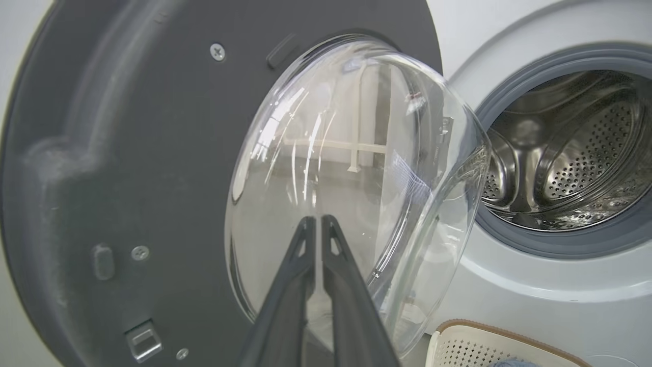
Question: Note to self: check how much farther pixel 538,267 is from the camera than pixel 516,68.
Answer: 0.091 meters

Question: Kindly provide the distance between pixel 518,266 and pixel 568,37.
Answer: 0.370 meters

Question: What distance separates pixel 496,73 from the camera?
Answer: 0.350 meters

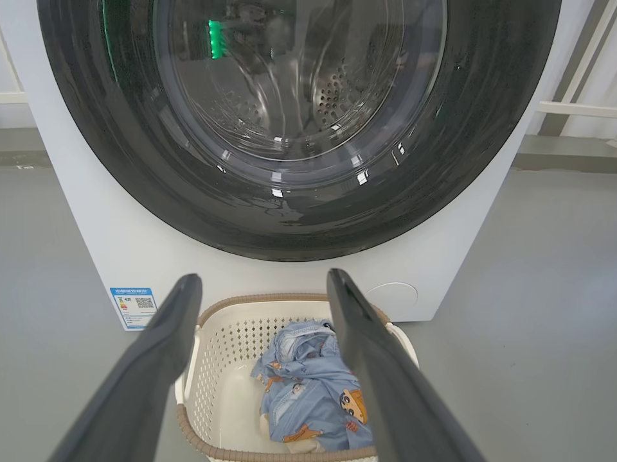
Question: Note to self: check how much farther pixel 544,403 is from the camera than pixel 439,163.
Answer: 0.149 meters

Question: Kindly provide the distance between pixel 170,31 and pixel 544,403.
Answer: 0.735 meters

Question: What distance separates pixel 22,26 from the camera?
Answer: 0.253 meters

